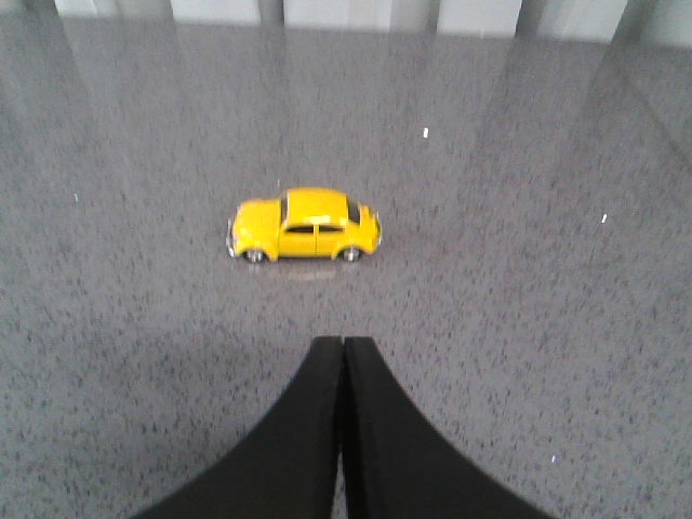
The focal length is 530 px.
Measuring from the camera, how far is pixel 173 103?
0.508m

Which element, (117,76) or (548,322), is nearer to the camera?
(548,322)

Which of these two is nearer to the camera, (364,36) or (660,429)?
(660,429)

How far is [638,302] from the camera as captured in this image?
37.8 cm

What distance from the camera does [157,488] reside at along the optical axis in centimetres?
27.8

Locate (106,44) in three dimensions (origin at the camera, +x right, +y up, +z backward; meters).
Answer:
(-0.249, 0.213, -0.567)

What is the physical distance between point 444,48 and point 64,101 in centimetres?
40.3

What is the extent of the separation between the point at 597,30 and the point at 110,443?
0.663 meters

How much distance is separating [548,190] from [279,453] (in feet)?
1.417

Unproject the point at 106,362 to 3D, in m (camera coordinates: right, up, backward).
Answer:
(-0.142, -0.070, -0.324)

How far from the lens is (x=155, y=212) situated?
41.1cm

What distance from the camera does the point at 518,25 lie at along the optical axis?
0.647 m

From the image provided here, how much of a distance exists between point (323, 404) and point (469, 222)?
1.173 feet

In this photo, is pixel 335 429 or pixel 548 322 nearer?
pixel 335 429

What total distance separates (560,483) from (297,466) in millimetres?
274

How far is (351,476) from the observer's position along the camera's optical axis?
3.62 inches

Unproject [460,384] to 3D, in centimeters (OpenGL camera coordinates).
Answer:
(7.2, -8.4, -32.7)

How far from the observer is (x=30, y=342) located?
0.330 meters

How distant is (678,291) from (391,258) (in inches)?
8.16

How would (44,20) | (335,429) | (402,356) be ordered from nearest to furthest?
1. (335,429)
2. (402,356)
3. (44,20)

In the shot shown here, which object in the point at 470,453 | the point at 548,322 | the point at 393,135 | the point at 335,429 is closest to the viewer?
the point at 335,429

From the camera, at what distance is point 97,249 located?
0.383 metres

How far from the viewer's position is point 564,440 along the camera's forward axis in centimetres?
30.7
